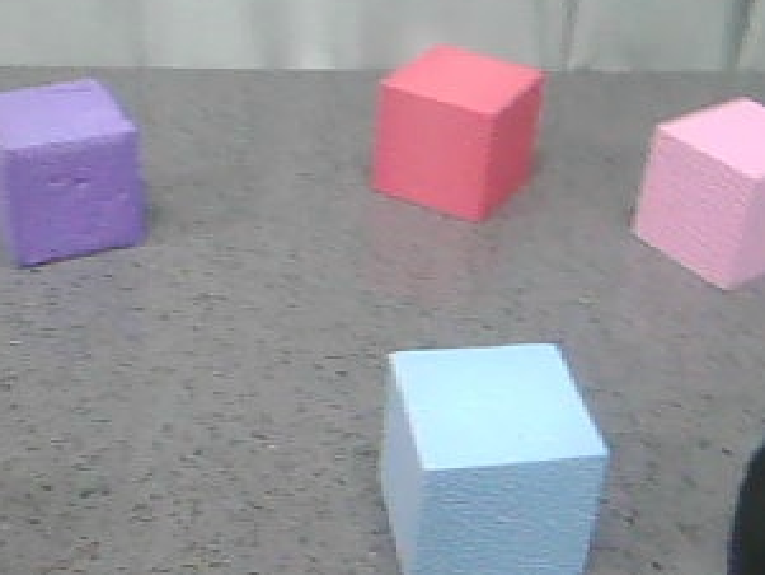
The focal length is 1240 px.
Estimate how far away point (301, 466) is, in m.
0.464
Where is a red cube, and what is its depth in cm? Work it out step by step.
Position in the image: (453, 141)
Edge pixels: (435, 206), (473, 53)
Span in pixels = √((473 − 435)² + (206 − 53)²) = 158 px
True span ≈ 8.0 cm
Distance = focal length × true span / span in pixels = 1240 × 8.0 / 158 = 62.8 cm
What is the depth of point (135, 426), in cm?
47.8
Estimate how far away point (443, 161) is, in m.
0.607
